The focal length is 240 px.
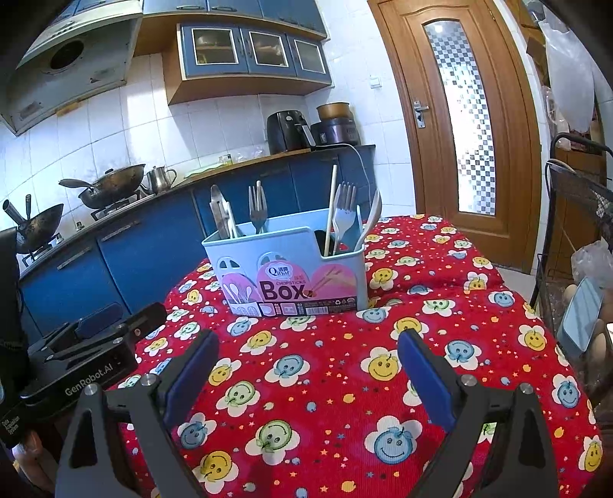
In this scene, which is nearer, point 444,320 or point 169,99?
point 444,320

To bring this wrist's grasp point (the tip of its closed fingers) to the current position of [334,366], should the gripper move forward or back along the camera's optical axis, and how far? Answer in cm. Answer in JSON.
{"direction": "forward", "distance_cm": 6.8}

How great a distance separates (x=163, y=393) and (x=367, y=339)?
0.19m

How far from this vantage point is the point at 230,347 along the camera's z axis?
25.0 centimetres

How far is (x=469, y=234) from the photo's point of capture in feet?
4.01

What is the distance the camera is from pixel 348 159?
1.30m

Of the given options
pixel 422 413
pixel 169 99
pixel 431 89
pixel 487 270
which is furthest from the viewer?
pixel 431 89

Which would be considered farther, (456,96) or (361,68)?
(361,68)

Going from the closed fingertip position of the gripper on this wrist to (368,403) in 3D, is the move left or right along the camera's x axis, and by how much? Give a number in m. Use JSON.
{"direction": "right", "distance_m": 0.045}

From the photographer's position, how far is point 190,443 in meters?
0.14

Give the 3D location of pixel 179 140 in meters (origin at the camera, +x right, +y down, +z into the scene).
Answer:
(-0.715, -0.701, 1.031)

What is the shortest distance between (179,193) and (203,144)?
2.167 ft

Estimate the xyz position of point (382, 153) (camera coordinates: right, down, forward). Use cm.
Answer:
(51.5, -76.7, 141.6)

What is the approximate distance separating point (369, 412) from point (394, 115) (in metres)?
1.60

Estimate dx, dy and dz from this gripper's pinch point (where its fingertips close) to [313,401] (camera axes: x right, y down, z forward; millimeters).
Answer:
(4, 73, 38)

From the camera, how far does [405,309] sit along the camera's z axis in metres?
0.24

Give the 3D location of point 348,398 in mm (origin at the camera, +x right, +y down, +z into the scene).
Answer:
(32, 105, 162)

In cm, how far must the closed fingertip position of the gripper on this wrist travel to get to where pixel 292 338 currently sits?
12.2

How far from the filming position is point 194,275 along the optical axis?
450 mm

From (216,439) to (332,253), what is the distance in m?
0.24

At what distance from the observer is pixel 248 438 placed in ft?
0.47

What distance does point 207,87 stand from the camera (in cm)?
89.8

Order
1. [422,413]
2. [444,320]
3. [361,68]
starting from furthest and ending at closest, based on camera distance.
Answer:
[361,68], [444,320], [422,413]

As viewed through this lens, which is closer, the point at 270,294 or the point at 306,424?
the point at 306,424

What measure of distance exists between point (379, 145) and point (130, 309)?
1.65m

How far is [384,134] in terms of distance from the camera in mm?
1334

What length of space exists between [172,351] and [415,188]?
155.7cm
